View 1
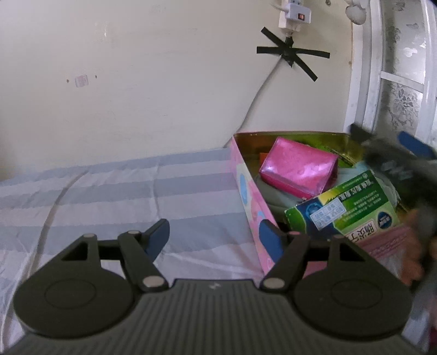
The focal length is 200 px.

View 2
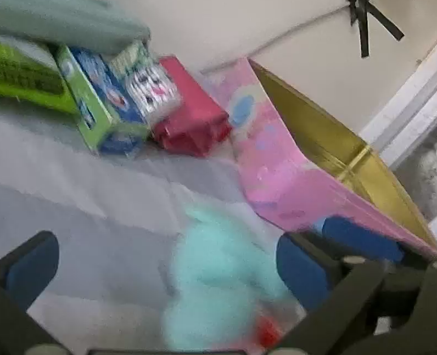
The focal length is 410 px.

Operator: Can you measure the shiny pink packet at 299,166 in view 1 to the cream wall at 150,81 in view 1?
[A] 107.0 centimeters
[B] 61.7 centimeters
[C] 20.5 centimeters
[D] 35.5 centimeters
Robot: D
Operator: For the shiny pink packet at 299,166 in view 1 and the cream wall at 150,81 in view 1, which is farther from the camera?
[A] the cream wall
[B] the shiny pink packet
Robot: A
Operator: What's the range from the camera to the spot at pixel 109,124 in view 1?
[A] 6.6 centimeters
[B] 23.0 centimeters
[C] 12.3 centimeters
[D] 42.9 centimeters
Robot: D
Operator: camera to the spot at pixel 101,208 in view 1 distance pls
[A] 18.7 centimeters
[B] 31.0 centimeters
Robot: B
